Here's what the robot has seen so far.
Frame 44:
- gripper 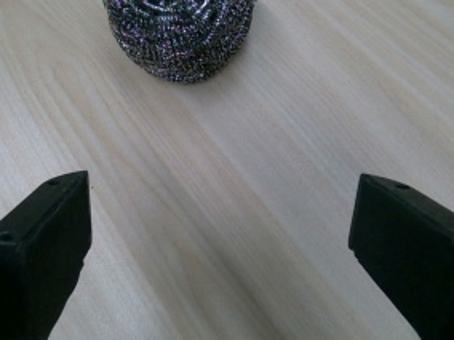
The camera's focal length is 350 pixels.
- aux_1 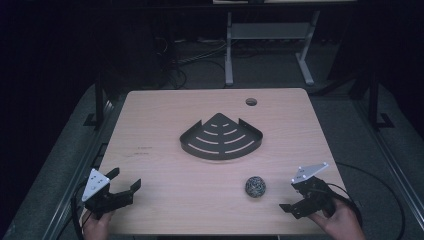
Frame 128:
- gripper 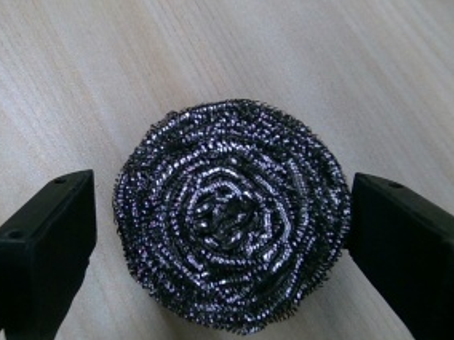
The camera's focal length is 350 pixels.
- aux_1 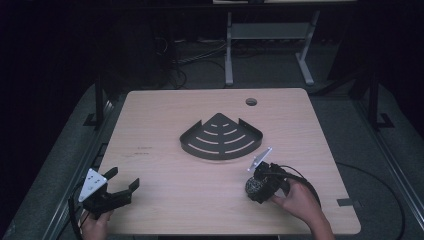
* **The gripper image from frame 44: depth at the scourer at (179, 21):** 5 inches.
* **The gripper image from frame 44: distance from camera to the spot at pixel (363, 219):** 4 inches.
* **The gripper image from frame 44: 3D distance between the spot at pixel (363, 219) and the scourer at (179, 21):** 4 inches.
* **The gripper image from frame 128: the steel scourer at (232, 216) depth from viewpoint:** 3 inches.
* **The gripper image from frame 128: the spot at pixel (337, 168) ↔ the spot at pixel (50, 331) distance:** 3 inches.
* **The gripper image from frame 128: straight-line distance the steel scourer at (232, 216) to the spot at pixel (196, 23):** 3 inches.
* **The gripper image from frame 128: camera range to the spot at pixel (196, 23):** 5 inches.
